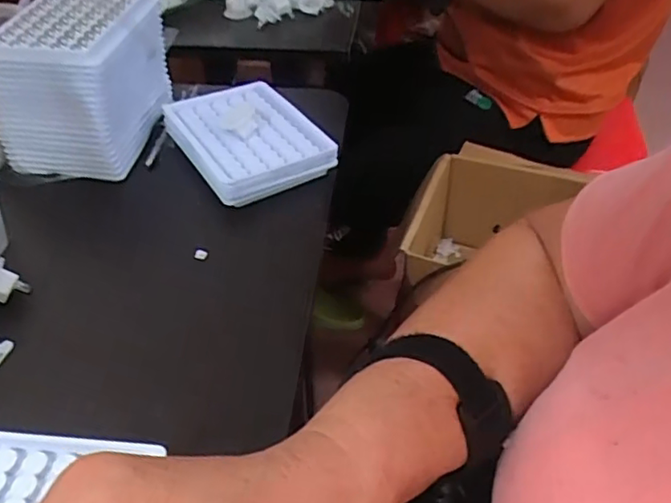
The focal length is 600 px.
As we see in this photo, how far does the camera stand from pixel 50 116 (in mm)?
435

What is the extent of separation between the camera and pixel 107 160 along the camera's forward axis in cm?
45.6

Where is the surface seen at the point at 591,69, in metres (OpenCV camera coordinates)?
(0.359, -0.255, 0.864)

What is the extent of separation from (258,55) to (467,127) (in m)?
0.389

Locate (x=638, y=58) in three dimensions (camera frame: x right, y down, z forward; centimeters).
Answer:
(45.1, -28.8, 92.1)

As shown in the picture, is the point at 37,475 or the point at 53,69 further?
the point at 53,69

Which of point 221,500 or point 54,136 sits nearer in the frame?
point 221,500

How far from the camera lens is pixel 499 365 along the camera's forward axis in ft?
0.913

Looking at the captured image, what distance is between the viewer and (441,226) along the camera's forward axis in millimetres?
871

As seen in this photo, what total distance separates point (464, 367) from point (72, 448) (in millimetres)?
193

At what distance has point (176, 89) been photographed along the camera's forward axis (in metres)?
0.556

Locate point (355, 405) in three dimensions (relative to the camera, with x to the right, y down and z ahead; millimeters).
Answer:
(8, 58, 224)

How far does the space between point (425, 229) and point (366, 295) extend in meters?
0.458

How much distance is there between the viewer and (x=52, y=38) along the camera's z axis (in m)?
0.417

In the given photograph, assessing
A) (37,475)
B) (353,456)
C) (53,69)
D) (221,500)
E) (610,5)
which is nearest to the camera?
(221,500)

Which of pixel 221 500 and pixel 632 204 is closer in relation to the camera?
pixel 221 500

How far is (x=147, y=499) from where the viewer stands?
0.157 m

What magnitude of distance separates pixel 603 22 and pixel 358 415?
79.6 cm

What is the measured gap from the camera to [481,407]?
0.259 metres

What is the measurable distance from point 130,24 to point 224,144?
0.109m

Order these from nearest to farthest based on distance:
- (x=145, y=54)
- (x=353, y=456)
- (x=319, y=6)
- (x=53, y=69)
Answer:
(x=353, y=456), (x=53, y=69), (x=145, y=54), (x=319, y=6)

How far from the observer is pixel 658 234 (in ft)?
0.839
